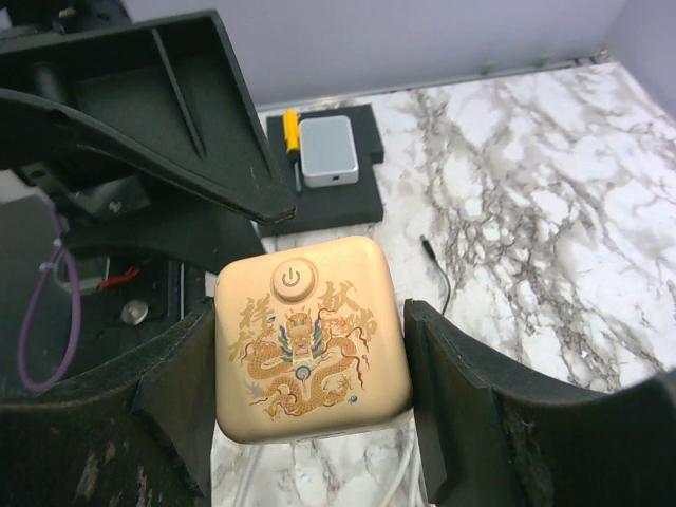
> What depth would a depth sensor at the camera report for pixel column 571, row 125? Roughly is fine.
About 623 millimetres
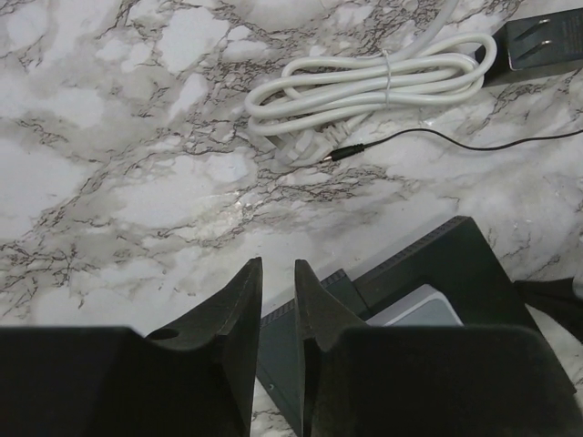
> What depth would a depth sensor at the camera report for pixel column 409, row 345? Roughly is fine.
About 34 millimetres
